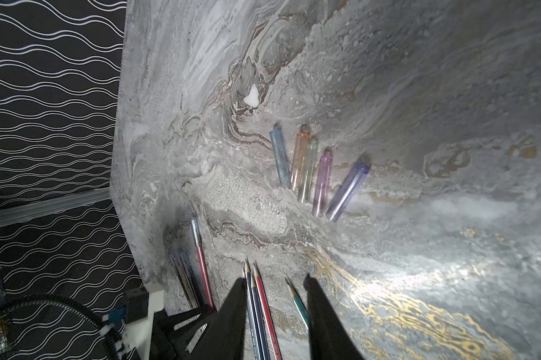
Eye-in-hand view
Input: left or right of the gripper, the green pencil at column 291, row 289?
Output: Right.
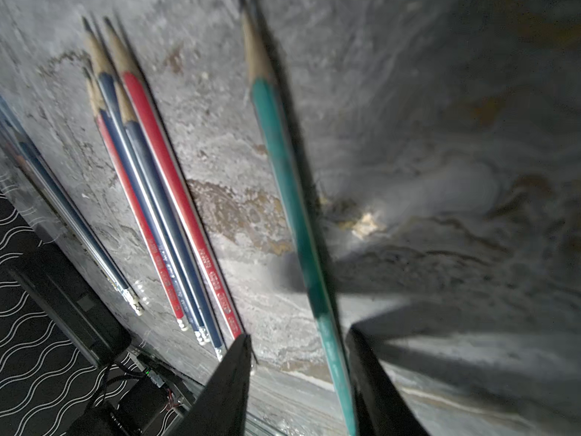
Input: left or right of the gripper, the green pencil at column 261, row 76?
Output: Left.
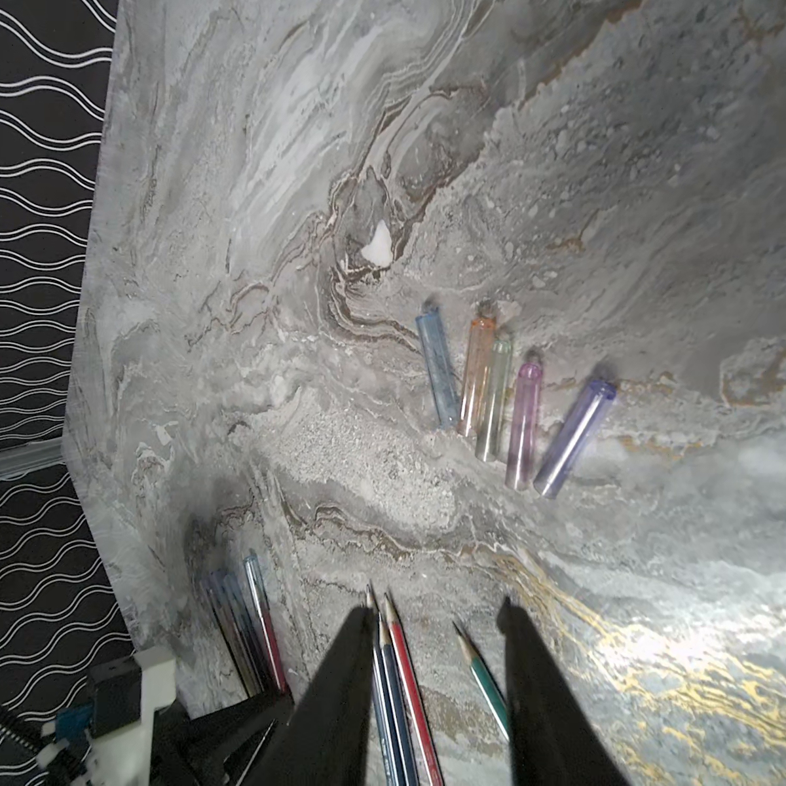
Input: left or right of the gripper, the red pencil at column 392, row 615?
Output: Left.
